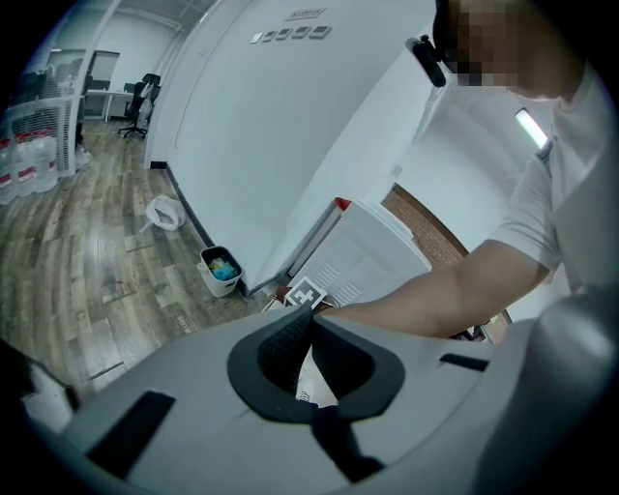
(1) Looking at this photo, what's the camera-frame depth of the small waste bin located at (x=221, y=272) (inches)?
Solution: 27.0
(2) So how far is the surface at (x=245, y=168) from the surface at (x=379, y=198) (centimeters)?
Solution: 242.6
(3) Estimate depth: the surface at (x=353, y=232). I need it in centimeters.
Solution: 35.4
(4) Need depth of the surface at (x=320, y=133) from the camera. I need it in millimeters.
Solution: 442
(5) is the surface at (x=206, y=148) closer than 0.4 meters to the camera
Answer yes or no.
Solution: no
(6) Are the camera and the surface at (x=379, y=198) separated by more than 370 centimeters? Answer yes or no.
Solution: no
